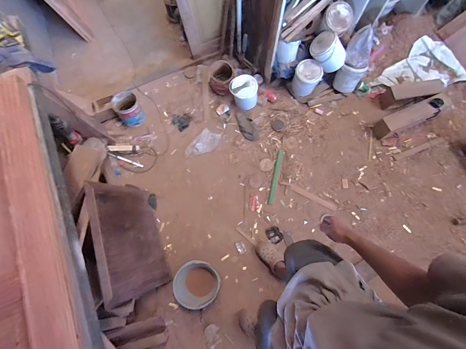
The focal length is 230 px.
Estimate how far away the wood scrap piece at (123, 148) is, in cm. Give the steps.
Endpoints: (107, 147), (140, 147)
Physical size: about 24.5 cm
Size in pixels = 140 - 107 = 33 px
Depth = focal length * physical size / size in pixels = 230 * 24.5 / 33 = 170.8 cm
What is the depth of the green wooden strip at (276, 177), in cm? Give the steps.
Endpoints: (281, 150), (270, 204)
Physical size: about 38.7 cm
Size in pixels = sqrt((281 - 270)^2 + (204 - 150)^2) = 55 px
Depth = focal length * physical size / size in pixels = 230 * 38.7 / 55 = 161.8 cm
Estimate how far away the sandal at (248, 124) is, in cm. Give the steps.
Endpoints: (237, 111), (256, 140)
Physical size: about 26.3 cm
Size in pixels = sqrt((256 - 237)^2 + (140 - 111)^2) = 35 px
Depth = focal length * physical size / size in pixels = 230 * 26.3 / 35 = 172.8 cm
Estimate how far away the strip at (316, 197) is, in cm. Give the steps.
Endpoints: (289, 186), (337, 209)
Physical size: about 36.2 cm
Size in pixels = sqrt((337 - 289)^2 + (209 - 186)^2) = 53 px
Depth = focal length * physical size / size in pixels = 230 * 36.2 / 53 = 157.1 cm
